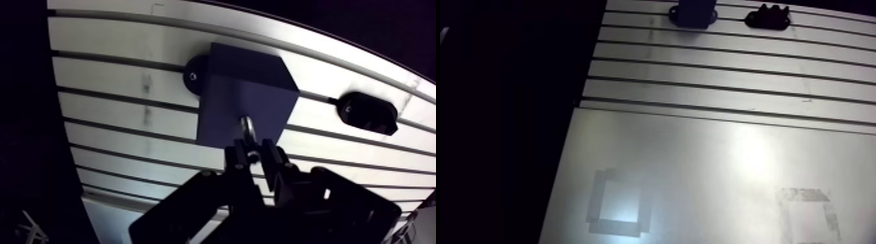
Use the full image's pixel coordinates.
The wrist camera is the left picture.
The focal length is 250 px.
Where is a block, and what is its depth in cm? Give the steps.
Position in the image: (243, 92)
Endpoints: (200, 92), (291, 111)
Size in the image = √((291 − 200)² + (111 − 92)²) = 93 px
Actual size ≈ 7.8 cm
Distance from the camera = focal length × actual size ÷ size in the image = 250 × 7.8 ÷ 93 = 21.0 cm
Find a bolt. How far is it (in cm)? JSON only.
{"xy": [247, 127], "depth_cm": 19.5}
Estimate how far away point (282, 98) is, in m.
0.196
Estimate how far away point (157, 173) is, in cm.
36.6
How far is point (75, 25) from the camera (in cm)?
22.3
